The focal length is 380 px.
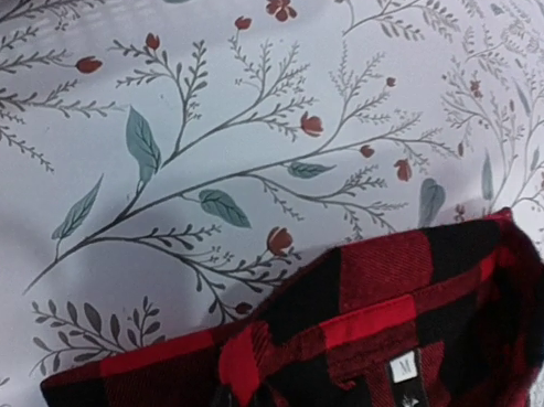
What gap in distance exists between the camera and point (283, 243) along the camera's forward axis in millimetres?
153

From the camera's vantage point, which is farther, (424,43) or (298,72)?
(424,43)

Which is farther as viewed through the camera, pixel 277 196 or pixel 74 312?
pixel 277 196

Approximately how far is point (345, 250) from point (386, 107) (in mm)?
100

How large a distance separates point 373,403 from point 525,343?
7.4 cm

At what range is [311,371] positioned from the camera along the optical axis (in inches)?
4.55

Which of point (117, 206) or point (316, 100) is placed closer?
point (117, 206)

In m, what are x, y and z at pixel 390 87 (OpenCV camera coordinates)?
(0.062, -0.060, 0.185)

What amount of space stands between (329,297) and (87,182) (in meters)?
0.093

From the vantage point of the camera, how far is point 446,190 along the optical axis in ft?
0.640

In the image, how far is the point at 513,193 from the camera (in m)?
0.225

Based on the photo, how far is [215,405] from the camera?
0.078 m

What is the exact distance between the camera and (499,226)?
0.141 metres

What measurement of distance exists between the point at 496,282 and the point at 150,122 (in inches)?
6.30

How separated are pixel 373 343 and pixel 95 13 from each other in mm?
166

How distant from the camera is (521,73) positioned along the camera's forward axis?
0.250 m

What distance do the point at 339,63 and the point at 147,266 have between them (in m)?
0.128

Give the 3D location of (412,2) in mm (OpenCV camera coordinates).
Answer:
(89, -124, 202)

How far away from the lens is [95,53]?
12.8 centimetres

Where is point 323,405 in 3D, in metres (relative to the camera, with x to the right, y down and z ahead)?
(0.018, 0.067, 0.113)

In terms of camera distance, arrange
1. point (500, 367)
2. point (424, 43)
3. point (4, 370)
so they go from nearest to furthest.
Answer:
point (4, 370)
point (500, 367)
point (424, 43)

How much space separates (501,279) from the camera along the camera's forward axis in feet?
0.473

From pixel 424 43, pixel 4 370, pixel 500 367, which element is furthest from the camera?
pixel 424 43
